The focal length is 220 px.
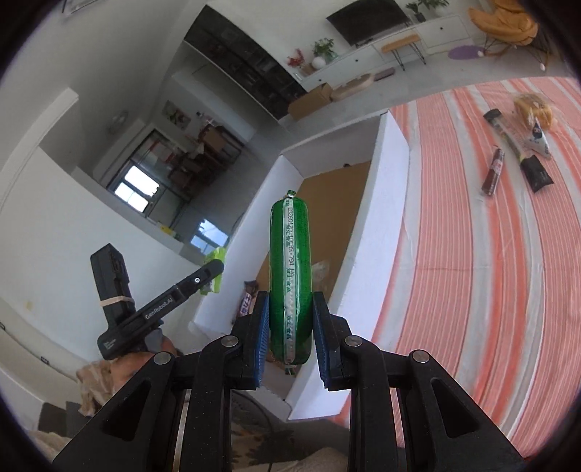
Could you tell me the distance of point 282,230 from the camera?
0.121 metres

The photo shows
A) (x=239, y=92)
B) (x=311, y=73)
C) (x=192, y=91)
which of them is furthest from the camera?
(x=239, y=92)

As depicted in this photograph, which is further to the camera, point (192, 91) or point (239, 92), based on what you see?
point (239, 92)

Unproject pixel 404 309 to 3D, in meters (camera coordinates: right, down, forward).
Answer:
(0.146, 0.087, 0.244)

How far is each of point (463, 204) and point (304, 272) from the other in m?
0.286

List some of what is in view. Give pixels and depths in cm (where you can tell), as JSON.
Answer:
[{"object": "striped counter", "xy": [490, 291]}, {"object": "bagged bun", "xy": [533, 111]}, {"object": "glossy green sausage", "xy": [291, 276], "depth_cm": 11.1}, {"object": "long dark pack", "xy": [519, 149]}, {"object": "dark red stick", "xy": [492, 176]}]

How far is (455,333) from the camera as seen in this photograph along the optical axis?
0.179 meters

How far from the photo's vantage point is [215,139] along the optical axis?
148.45 inches

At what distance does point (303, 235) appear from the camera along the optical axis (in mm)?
122

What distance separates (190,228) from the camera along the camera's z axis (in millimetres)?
3518

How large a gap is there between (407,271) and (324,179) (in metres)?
0.318

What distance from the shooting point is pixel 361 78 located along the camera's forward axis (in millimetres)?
2055

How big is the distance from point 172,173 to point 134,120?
1.627 meters

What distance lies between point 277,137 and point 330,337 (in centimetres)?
329.9

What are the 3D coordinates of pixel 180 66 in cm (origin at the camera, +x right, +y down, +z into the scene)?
(-209.0, -339.4, 300.7)

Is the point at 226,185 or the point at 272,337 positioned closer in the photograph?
the point at 272,337

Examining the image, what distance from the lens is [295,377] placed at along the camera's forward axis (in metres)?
0.282

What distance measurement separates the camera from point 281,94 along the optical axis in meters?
2.855
